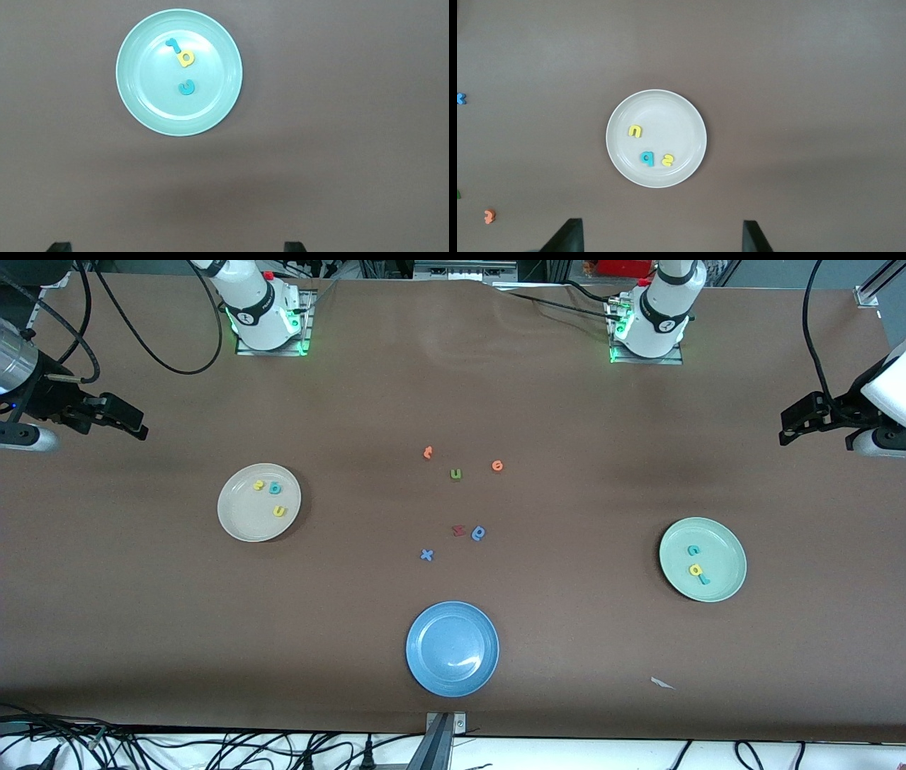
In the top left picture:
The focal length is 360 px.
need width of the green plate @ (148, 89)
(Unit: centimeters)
About 19.9 cm.
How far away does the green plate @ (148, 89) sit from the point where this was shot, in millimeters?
About 580 mm.
